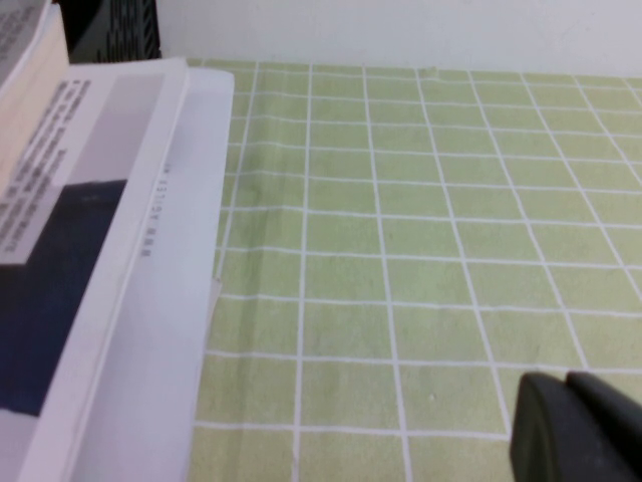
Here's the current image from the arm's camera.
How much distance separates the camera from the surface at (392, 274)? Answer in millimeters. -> Along the camera's viewing axis, the surface at (392, 274) is 319 millimeters out.
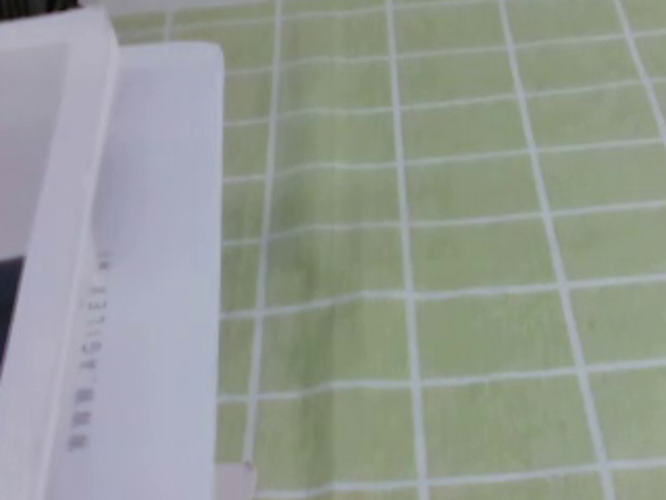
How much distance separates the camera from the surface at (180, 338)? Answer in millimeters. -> Along the camera's viewing axis, the surface at (180, 338) is 205 millimeters out.
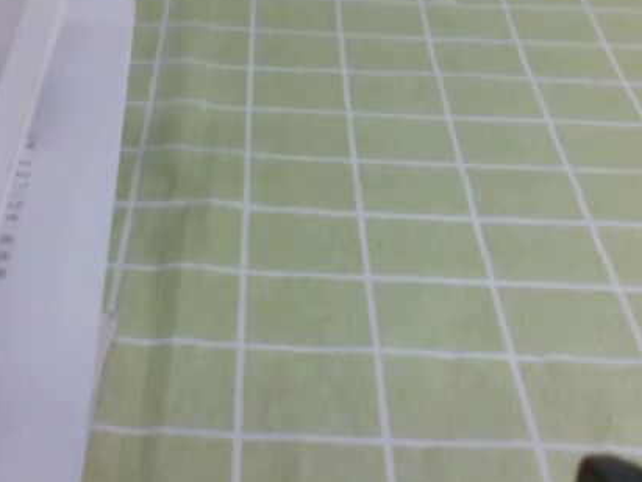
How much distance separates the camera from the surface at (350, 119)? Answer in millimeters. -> Along the camera's viewing axis, the surface at (350, 119) is 404 millimeters out.
